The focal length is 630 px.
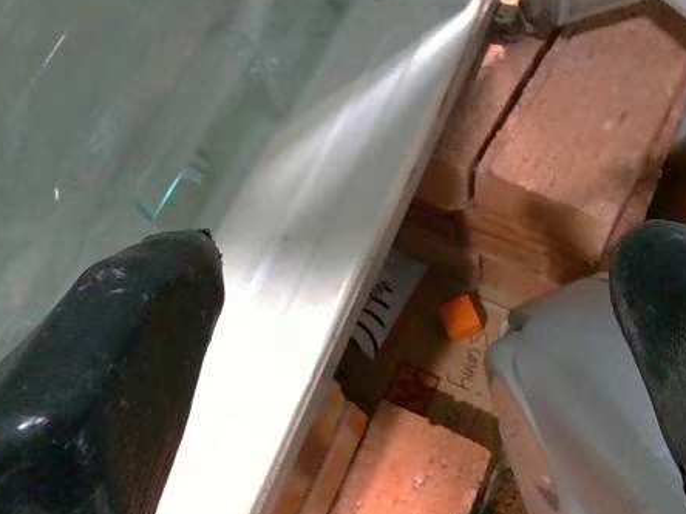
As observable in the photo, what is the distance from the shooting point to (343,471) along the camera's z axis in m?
0.424

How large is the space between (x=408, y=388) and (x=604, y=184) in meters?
0.240

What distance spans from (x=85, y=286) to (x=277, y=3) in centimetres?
30.7

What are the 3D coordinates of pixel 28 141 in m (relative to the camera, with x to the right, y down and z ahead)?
(-0.117, -0.043, 0.235)

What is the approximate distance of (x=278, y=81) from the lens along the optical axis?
35.9cm

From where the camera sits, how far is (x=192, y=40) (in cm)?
29.7

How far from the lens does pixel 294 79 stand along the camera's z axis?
362 mm

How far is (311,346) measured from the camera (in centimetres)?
28.8

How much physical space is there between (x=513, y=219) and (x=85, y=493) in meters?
0.382

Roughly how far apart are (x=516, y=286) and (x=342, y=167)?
0.783ft

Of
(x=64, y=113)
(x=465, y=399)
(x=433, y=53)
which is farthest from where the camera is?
(x=465, y=399)

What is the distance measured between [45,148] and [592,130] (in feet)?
1.005

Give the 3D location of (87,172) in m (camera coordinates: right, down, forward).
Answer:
(-0.107, -0.036, 0.265)

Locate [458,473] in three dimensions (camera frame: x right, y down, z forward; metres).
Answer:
(0.079, 0.147, 0.425)

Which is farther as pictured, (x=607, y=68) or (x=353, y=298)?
(x=607, y=68)

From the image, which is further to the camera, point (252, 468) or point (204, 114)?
point (204, 114)

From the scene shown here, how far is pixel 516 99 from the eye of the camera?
40.6cm

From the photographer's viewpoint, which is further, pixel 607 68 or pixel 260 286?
pixel 607 68

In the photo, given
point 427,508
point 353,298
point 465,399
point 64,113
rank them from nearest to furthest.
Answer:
point 64,113 → point 353,298 → point 427,508 → point 465,399

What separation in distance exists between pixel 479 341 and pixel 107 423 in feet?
1.591

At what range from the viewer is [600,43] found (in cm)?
40.1

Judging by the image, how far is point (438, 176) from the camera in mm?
420

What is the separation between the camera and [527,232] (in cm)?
42.0
